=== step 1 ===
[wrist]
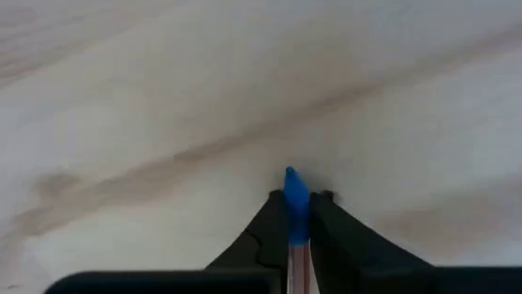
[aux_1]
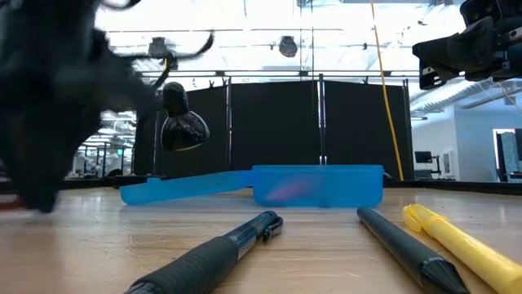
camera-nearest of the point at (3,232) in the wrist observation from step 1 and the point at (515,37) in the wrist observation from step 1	point at (515,37) in the wrist observation from step 1
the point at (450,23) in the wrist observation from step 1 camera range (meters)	0.093
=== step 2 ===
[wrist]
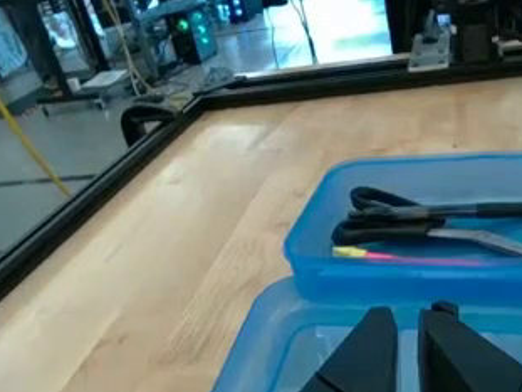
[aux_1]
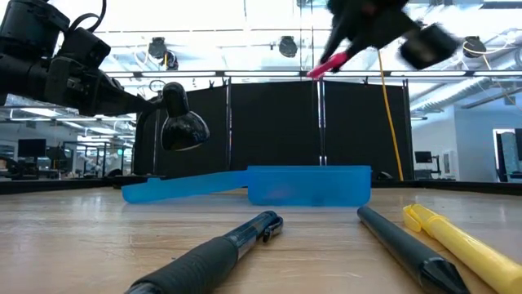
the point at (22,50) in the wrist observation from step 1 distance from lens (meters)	0.109
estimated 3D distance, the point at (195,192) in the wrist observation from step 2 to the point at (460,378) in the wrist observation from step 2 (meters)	0.480
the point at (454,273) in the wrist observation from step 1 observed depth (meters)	0.035
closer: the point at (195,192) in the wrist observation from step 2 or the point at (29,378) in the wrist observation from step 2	point at (29,378) in the wrist observation from step 2
